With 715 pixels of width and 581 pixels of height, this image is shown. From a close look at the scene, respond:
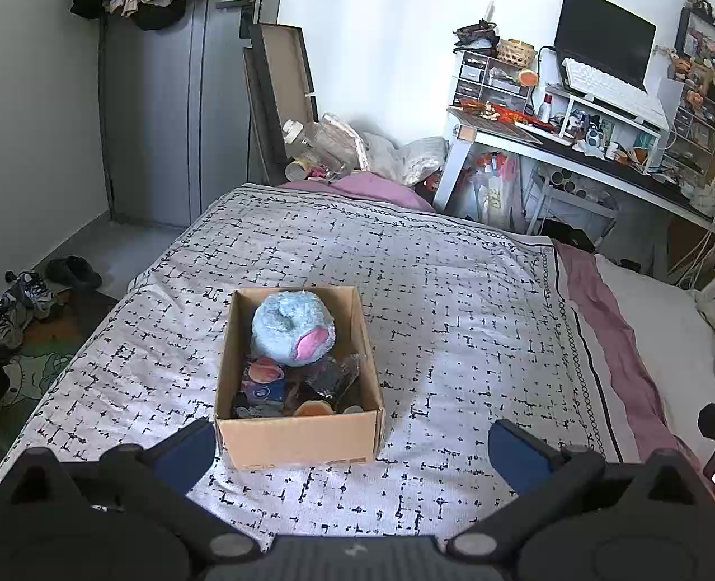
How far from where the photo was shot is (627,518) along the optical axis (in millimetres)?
55

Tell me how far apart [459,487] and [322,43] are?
138.1 centimetres

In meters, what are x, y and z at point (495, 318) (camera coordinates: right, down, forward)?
(0.232, 0.044, 0.674)

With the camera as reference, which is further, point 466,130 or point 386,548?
point 466,130

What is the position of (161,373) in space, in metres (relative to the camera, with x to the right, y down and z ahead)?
(-0.260, 0.106, 0.501)

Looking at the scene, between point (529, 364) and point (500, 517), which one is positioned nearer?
point (500, 517)

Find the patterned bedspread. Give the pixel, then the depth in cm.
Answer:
[471,313], 67.3 cm

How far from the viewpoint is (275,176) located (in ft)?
3.68

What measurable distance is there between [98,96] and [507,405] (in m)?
1.88

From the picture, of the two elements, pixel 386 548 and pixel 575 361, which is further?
pixel 575 361

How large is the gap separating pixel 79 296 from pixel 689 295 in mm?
1970

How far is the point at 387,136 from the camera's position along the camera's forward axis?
1.40 metres

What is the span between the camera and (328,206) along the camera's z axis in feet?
3.04

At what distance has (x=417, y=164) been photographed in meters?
1.14

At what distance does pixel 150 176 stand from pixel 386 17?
1.16 meters

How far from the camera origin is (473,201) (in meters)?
1.40

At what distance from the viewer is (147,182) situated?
1.63 meters

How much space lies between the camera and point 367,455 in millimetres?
407
